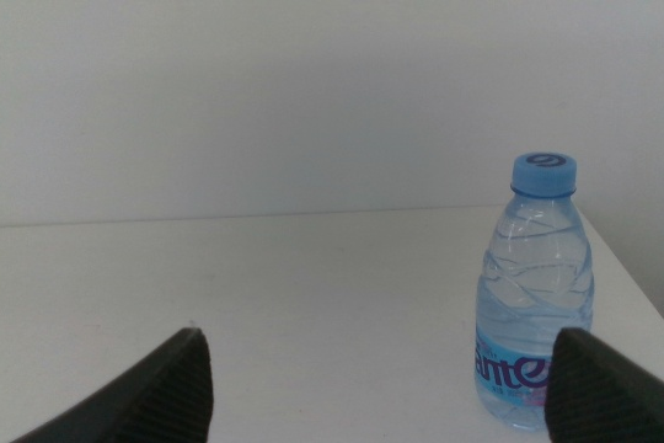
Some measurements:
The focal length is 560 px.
The axial distance from the jaws to the bottle at (535, 291) is 16.1 centimeters.
Taken left-right from the claw, the bottle at (535, 291) is located 8.9 centimeters to the right.
